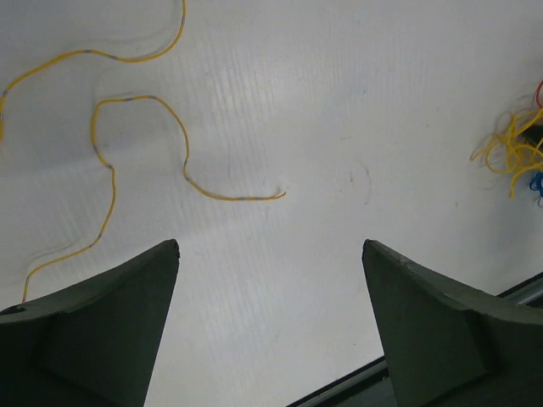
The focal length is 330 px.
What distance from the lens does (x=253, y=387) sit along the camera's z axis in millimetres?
319

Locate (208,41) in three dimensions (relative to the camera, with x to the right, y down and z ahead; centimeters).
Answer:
(-3.7, -10.1, 19.9)

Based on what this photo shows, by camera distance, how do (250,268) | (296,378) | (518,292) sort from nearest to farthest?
(250,268) < (296,378) < (518,292)

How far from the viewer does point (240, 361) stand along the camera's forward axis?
0.985ft

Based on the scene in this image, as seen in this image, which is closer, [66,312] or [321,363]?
[66,312]

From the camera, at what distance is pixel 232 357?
295 mm

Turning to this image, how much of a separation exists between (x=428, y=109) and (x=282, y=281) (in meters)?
0.192

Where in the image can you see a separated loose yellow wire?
(187, 148)

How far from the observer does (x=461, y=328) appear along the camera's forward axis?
71mm

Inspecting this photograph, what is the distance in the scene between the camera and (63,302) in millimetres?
81

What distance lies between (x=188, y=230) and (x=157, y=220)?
0.075 ft

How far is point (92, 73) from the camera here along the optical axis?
0.598ft

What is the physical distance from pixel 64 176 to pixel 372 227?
9.56 inches

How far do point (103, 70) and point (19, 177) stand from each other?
76 millimetres

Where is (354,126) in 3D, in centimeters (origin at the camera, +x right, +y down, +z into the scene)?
(6.5, -6.4, 25.8)

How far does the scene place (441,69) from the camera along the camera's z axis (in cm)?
27.2

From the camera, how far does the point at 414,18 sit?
0.246 metres

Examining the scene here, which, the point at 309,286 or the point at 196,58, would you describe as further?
the point at 309,286
